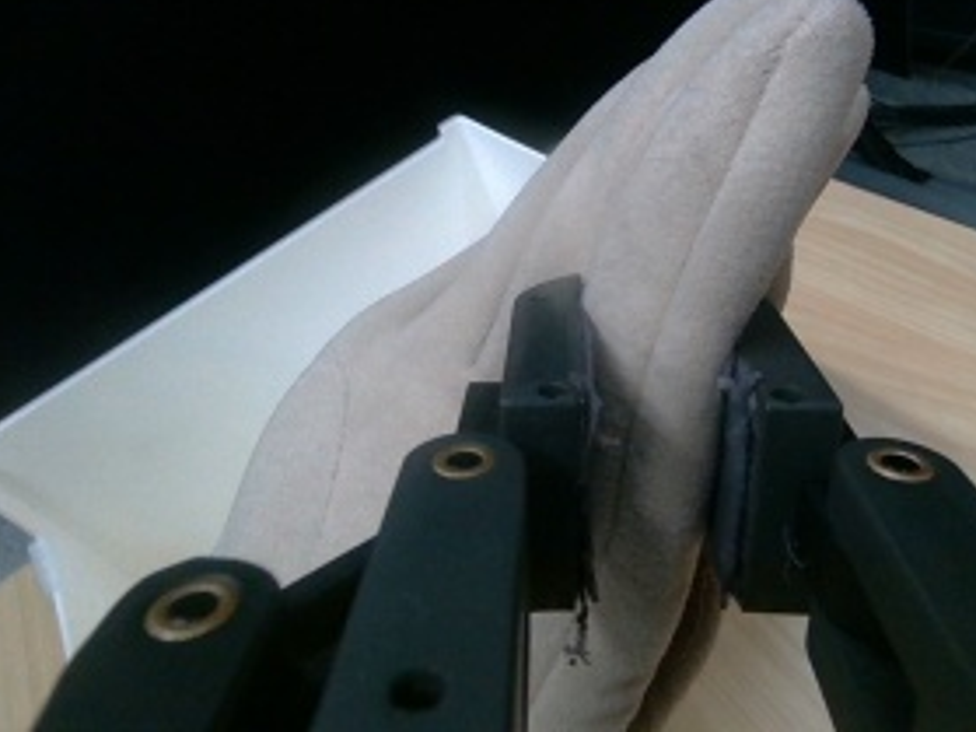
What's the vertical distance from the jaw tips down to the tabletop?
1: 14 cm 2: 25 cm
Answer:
2: 25 cm
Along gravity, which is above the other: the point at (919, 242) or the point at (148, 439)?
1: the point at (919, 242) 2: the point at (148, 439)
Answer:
2: the point at (148, 439)
